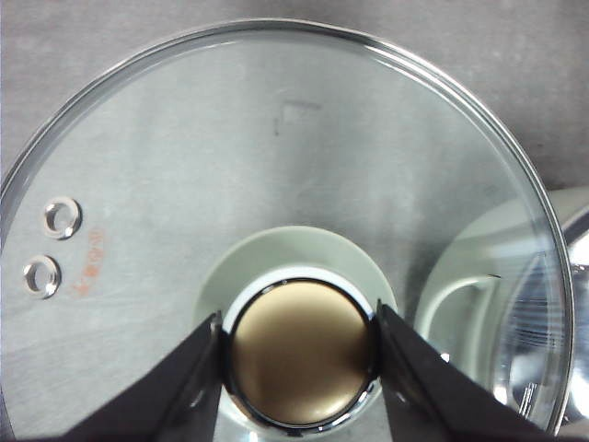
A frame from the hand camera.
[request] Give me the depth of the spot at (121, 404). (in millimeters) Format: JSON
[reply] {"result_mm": 65}
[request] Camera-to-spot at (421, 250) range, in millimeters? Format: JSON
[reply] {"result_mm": 363}
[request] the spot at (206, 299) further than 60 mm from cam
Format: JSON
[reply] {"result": true}
